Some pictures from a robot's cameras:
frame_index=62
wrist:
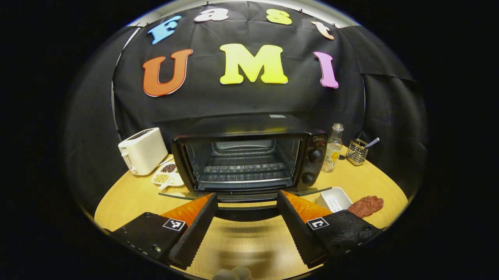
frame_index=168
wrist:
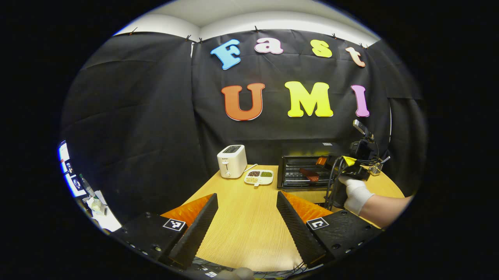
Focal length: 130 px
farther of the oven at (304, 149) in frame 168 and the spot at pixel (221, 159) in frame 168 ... spot at pixel (221, 159) in frame 168
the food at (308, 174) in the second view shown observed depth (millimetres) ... 527
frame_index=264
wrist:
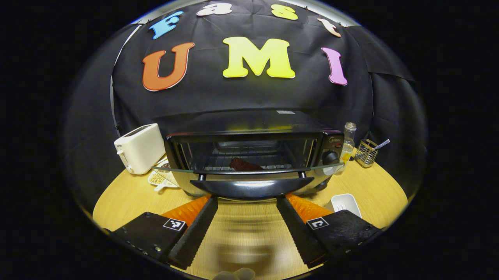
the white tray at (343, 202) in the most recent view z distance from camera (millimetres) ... 195
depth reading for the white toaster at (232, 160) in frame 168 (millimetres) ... 633
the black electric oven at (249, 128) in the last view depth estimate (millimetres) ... 193
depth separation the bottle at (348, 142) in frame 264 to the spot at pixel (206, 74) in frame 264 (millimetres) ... 185
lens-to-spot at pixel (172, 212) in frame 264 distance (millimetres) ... 83
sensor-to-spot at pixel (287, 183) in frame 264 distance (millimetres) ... 116
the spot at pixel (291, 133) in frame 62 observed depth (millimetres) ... 223
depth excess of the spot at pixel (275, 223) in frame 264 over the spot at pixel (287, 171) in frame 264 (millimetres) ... 84
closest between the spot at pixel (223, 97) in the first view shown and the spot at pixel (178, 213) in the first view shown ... spot at pixel (178, 213) in the first view shown
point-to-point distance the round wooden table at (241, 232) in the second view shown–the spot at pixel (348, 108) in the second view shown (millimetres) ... 1050
